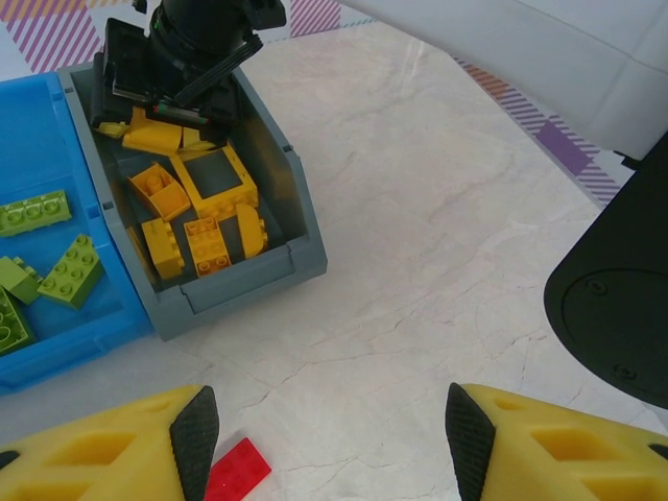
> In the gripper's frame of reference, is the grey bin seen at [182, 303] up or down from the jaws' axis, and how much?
10.3cm down
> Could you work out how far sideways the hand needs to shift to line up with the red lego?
6.3cm left
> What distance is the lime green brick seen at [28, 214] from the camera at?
39.6cm
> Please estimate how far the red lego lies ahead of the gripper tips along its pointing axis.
13.1cm
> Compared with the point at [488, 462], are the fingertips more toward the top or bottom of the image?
top
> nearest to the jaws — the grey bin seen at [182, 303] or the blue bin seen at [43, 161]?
the grey bin
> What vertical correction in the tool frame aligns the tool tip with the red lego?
20.2cm down
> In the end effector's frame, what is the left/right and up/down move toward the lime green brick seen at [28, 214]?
29.2cm left and 6.9cm down
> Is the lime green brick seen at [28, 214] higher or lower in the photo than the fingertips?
higher
